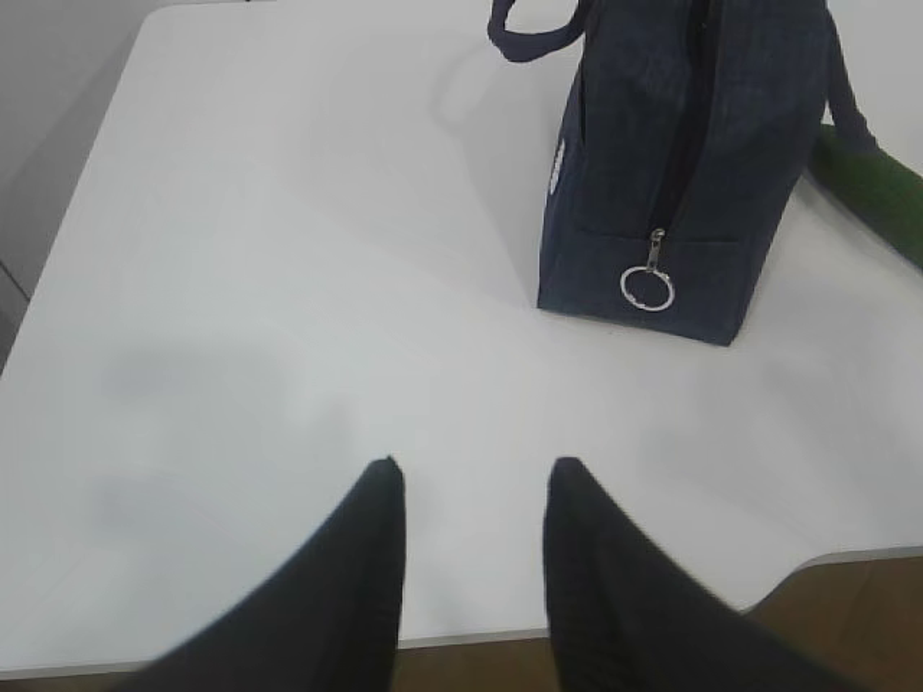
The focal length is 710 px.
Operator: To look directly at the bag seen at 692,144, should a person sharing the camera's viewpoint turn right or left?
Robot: right
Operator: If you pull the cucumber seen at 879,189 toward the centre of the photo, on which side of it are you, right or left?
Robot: left
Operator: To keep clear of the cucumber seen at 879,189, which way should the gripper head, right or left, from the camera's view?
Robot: left
